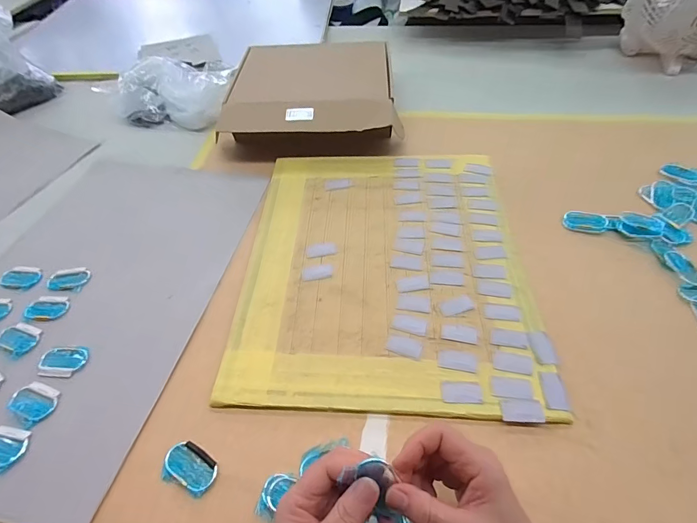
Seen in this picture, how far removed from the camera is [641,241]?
0.548 metres

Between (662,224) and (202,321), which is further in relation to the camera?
(662,224)

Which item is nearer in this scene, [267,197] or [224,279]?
[224,279]

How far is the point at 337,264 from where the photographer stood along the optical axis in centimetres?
53.9

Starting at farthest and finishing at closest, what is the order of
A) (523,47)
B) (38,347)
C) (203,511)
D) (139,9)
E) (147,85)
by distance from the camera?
(139,9) → (523,47) → (147,85) → (38,347) → (203,511)

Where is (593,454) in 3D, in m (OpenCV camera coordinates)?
(0.245, 0.193, 0.373)

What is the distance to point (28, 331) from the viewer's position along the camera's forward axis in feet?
1.615

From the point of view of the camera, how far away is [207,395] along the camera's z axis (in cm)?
42.5

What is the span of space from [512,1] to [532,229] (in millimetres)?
653

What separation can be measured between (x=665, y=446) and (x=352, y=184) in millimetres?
530

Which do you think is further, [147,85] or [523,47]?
[523,47]

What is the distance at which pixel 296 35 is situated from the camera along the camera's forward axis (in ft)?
3.648

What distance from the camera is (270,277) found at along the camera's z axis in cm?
52.8

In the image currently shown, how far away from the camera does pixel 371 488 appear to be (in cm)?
27.6

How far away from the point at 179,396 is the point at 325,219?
32.4 centimetres

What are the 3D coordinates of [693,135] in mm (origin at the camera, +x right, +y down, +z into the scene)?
(563, -206, 609)

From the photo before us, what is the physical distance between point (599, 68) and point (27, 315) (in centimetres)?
124.1

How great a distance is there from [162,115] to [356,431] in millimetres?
767

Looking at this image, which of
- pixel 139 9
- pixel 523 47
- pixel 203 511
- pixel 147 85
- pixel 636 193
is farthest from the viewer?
pixel 139 9

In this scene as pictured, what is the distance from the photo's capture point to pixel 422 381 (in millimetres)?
422

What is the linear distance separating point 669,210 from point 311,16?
3.536 feet

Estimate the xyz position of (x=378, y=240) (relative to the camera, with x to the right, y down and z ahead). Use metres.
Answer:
(0.045, -0.032, 0.566)

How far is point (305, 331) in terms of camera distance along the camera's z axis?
473mm
